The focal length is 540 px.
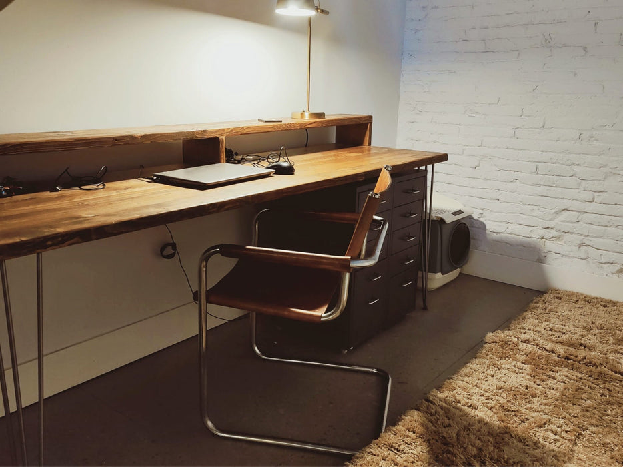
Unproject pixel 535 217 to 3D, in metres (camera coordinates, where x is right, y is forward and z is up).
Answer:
(1.24, 3.00, 0.09)

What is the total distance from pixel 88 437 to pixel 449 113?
253 cm

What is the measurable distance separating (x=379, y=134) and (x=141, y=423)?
86.0 inches

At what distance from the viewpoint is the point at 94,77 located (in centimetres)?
185

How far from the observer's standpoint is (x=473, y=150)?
10.3ft

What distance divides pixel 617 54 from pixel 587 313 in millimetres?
1268

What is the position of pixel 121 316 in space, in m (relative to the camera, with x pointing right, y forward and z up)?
(-0.73, 2.09, -0.32)

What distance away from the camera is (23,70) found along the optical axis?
167 cm

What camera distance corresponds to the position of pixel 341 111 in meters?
2.98

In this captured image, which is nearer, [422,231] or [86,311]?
[86,311]

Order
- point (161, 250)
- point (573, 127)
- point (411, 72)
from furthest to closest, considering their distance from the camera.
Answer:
point (411, 72) → point (573, 127) → point (161, 250)

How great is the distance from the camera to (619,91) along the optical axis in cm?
263

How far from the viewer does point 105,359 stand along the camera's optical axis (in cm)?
204

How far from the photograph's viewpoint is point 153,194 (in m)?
1.59

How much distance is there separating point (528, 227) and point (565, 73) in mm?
831

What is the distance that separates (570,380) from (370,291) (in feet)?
2.74

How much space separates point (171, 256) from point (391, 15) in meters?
1.99

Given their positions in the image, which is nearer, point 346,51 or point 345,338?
point 345,338

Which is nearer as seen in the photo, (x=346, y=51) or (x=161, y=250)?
(x=161, y=250)

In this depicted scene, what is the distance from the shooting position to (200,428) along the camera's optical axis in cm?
175

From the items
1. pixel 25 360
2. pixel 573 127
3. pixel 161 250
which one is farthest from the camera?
pixel 573 127

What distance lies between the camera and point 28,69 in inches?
66.4

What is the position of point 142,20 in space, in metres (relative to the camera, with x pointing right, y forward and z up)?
(-0.61, 1.95, 0.77)
